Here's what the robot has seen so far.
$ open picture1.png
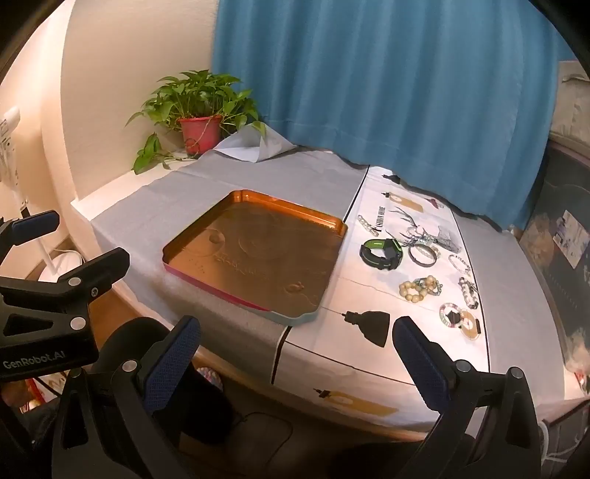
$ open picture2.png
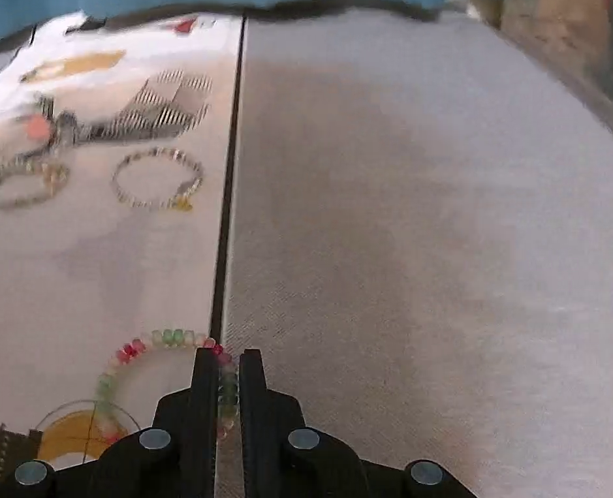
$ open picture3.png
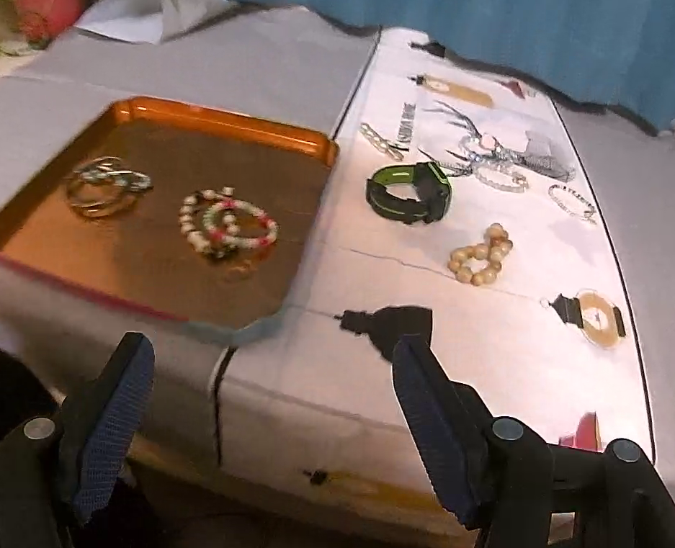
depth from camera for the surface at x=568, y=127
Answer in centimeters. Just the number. 59.8
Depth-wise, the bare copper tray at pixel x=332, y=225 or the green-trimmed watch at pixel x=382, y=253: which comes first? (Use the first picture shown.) green-trimmed watch
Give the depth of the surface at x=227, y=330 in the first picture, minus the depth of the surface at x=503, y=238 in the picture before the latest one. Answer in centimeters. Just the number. 8.1
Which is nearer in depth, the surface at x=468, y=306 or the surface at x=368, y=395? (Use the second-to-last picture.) surface at x=368, y=395
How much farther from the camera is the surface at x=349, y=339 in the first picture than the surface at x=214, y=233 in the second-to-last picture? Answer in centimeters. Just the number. 7.2
